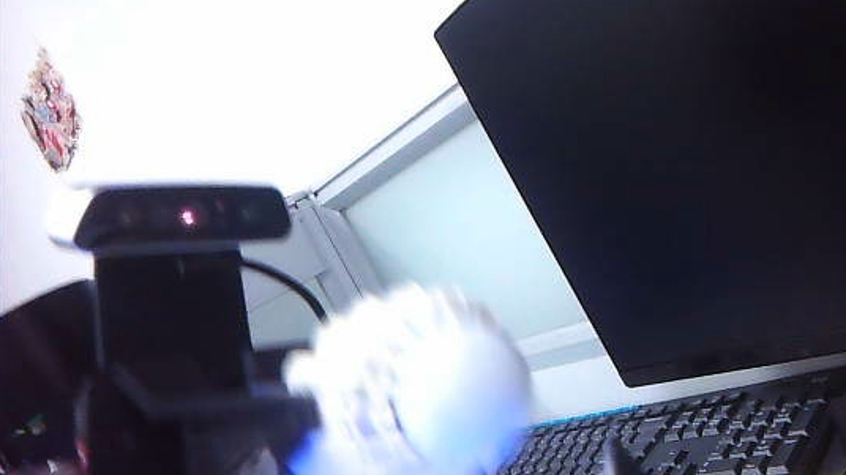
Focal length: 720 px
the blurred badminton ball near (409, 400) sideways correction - 0.016 m left
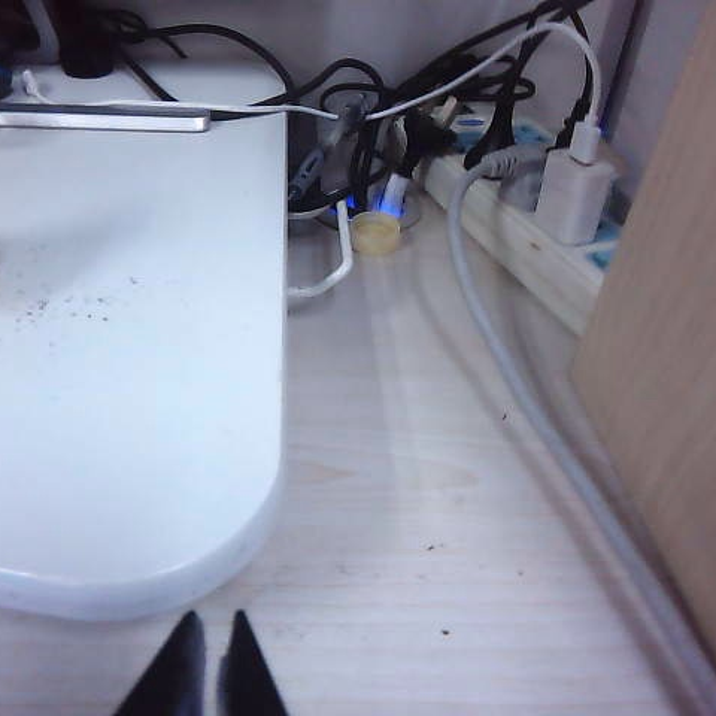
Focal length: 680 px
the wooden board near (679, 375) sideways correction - 0.142 m right
